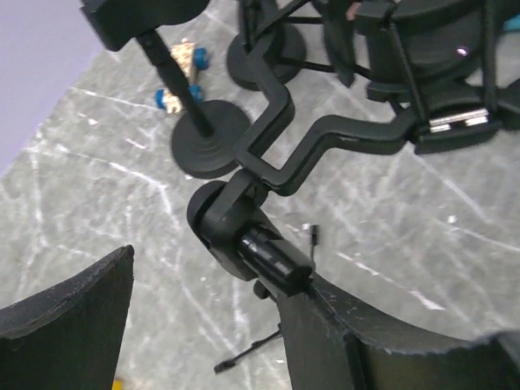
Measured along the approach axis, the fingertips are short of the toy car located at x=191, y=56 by 41.4 cm.
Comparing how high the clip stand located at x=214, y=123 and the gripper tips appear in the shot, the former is higher.
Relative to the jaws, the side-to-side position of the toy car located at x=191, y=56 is 3.7 cm left.
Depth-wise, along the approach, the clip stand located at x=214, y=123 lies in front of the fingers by 31.1 cm.
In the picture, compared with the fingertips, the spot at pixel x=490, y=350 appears lower.
